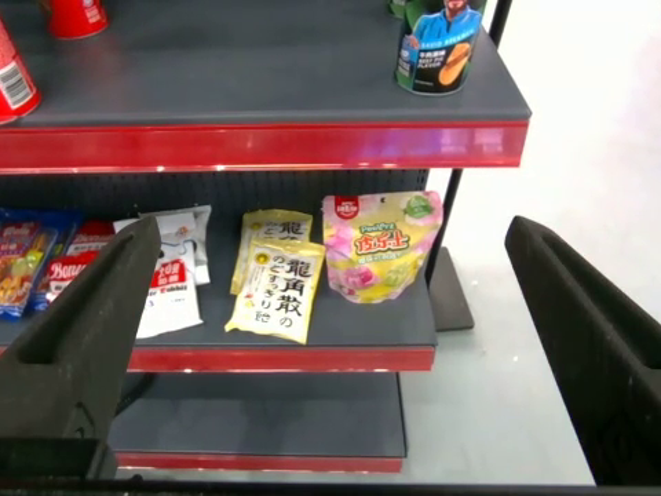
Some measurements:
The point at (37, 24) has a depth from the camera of 53 centimetres.
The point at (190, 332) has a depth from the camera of 73 centimetres.
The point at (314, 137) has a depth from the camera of 40 centimetres.
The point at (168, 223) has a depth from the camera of 80 centimetres.
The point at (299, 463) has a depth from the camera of 104 centimetres.
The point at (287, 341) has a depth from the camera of 73 centimetres.
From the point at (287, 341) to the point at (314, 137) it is 42 centimetres.
